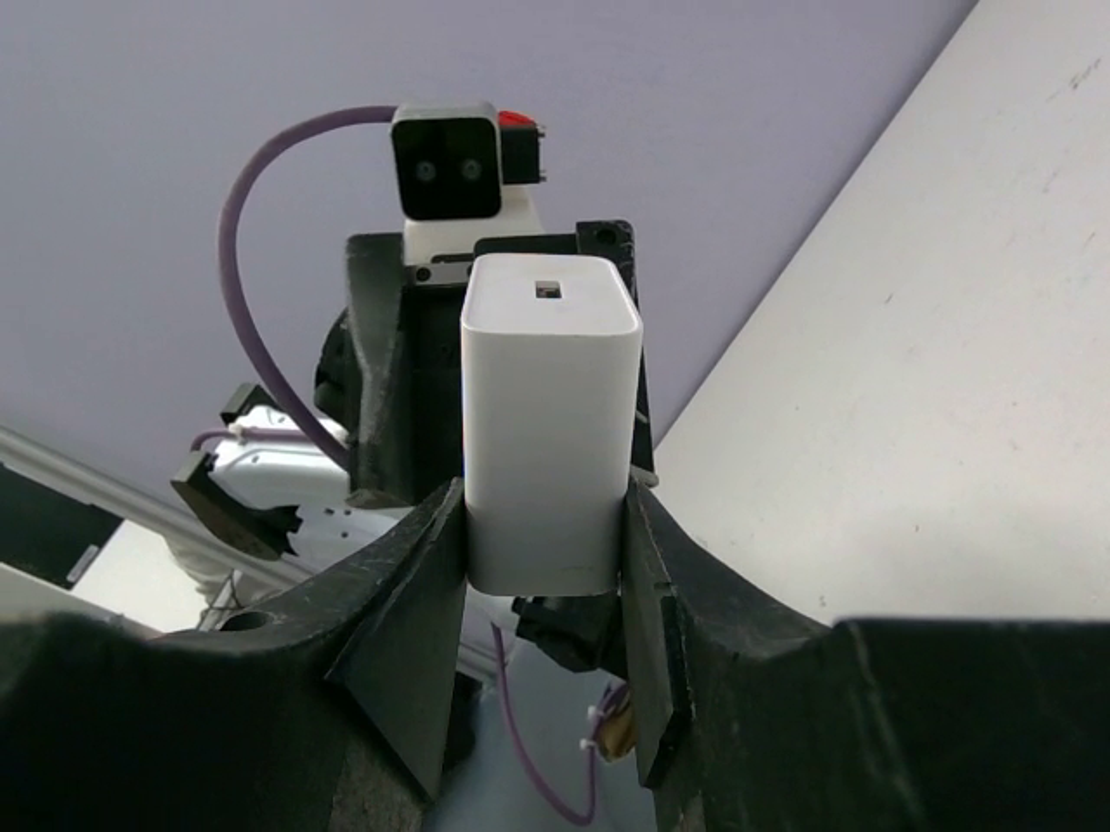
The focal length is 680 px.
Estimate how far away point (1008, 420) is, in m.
0.424
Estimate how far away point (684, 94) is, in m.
0.748
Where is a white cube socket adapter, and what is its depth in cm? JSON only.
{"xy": [552, 330], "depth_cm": 11.2}
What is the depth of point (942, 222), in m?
0.590
